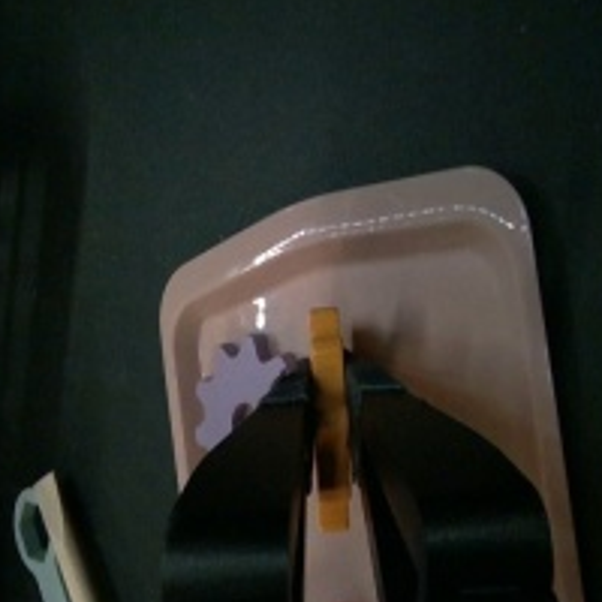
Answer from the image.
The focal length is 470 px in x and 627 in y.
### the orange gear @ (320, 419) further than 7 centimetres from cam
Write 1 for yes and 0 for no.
1

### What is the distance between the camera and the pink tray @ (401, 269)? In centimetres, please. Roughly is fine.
16 centimetres

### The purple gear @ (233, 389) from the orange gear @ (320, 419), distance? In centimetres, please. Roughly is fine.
8 centimetres

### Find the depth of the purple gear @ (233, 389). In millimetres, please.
196 millimetres

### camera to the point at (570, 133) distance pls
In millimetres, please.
137 millimetres

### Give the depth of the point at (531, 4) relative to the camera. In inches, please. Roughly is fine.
6 inches

